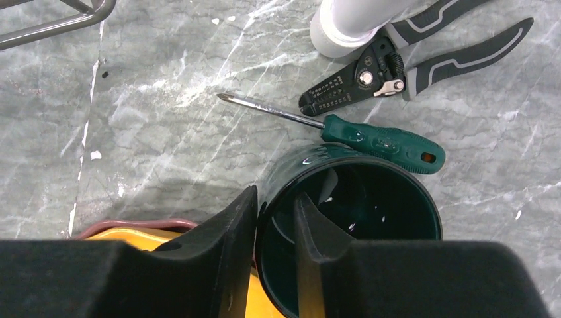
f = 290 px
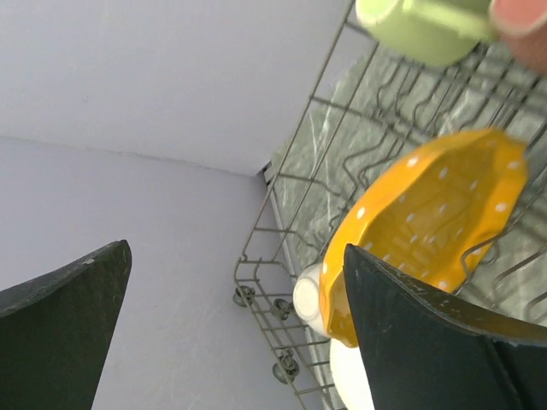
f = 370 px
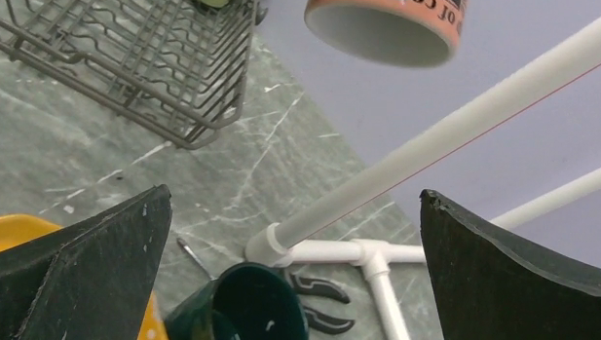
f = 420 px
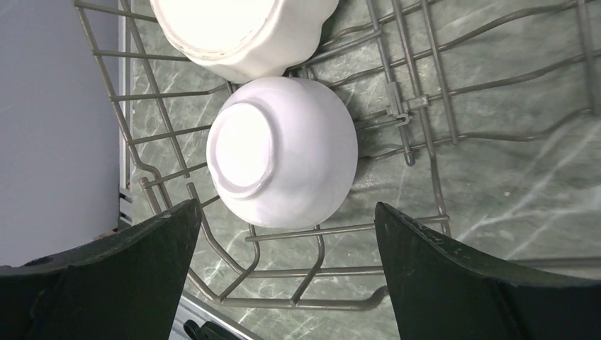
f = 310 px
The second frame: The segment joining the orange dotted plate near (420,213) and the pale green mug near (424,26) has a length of 0.171 metres.
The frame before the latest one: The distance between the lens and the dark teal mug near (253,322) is 0.356 metres.
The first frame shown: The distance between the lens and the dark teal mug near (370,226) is 0.183 metres.
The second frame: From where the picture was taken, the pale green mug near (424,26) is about 0.324 metres away.
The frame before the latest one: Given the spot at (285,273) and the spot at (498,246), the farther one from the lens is the spot at (285,273).
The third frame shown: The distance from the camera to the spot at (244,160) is 0.516 metres.
